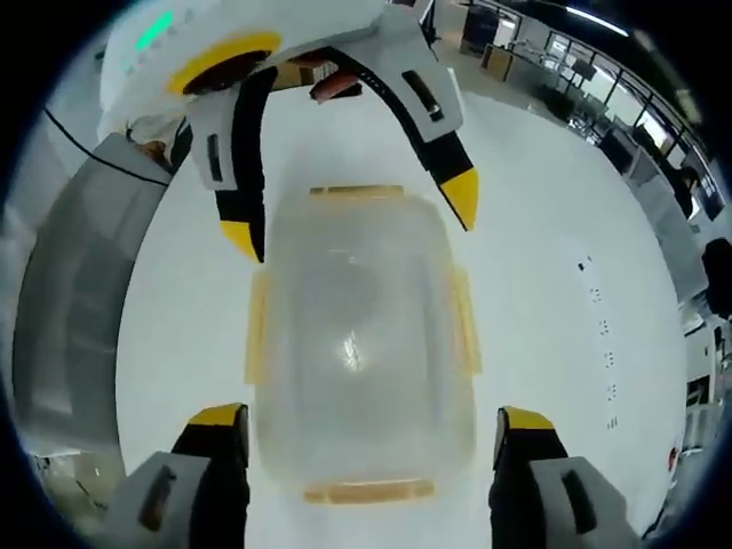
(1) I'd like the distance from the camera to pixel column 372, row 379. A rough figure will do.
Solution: Approximately 17 cm.
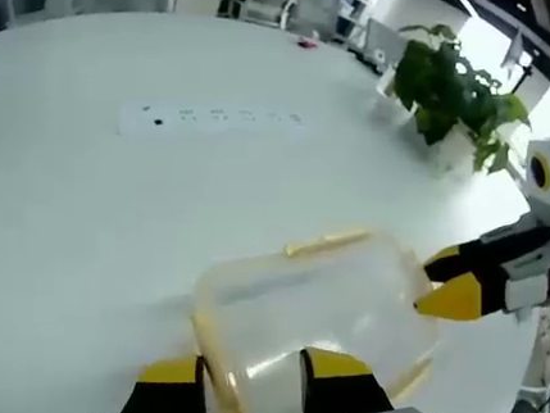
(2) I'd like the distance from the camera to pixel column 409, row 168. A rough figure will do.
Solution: Approximately 47 cm.
